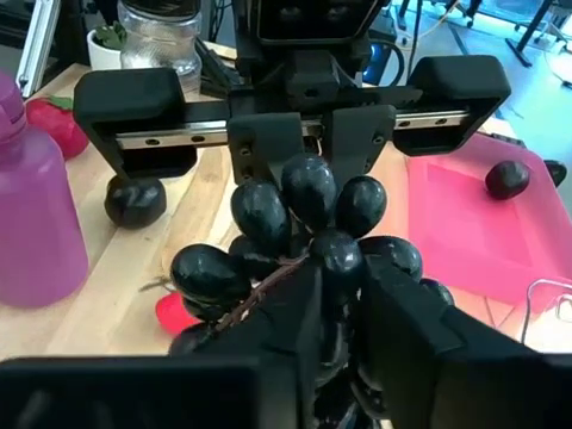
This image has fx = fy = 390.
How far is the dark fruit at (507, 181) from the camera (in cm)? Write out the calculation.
Actual size ≈ 5.3 cm
Opposite edges: (507, 161), (507, 198)
Size in pixels = 198 - 161 = 37 px
Depth = focal length * actual size / size in pixels = 390 * 5.3 / 37 = 55.9 cm
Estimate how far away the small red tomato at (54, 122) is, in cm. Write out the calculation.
Actual size ≈ 6.5 cm
Opposite edges: (45, 98), (69, 159)
Size in pixels = sqrt((69 - 45)^2 + (159 - 98)^2) = 66 px
Depth = focal length * actual size / size in pixels = 390 * 6.5 / 66 = 38.4 cm
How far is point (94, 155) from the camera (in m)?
0.45
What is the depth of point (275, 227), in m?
0.12
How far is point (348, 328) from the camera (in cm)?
9.8
